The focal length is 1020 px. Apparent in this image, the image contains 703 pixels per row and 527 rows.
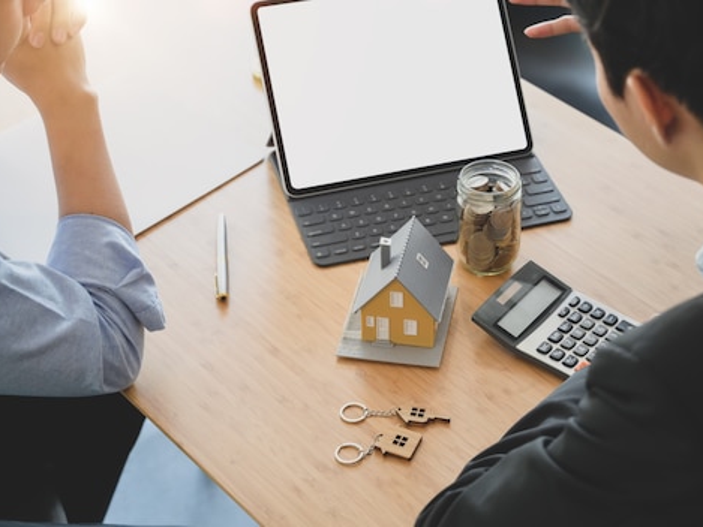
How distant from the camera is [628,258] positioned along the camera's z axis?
119cm

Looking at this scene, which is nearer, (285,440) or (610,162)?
(285,440)

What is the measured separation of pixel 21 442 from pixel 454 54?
0.75 meters

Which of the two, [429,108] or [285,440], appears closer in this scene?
[285,440]

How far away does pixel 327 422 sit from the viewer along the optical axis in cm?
104

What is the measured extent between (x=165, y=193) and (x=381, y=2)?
372 millimetres

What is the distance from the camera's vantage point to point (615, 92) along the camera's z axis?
86 cm

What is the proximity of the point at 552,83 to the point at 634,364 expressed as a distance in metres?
1.22

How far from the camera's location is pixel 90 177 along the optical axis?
3.87 ft

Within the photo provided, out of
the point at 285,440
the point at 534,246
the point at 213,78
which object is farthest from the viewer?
the point at 213,78

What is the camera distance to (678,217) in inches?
48.8

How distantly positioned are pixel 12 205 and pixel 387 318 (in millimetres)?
531

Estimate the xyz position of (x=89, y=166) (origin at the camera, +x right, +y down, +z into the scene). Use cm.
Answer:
(-30, -11, 119)

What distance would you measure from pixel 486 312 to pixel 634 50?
0.40m

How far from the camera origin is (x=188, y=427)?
1.06m

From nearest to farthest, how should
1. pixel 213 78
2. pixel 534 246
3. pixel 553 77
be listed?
1. pixel 534 246
2. pixel 213 78
3. pixel 553 77

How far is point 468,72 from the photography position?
1.31 metres

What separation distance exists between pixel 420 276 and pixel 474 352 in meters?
0.10

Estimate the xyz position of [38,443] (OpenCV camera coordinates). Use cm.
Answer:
(-41, 24, 136)

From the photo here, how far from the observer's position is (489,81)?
4.31ft

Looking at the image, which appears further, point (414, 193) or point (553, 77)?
point (553, 77)

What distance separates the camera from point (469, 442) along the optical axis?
1.01 metres

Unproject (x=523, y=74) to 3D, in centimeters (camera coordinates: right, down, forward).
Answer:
(32, -35, 186)
